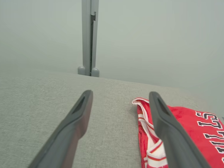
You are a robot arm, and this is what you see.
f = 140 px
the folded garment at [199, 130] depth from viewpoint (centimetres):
27.3
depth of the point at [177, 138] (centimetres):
6.7
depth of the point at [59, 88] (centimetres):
37.0
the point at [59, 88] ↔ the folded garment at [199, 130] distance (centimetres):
33.5
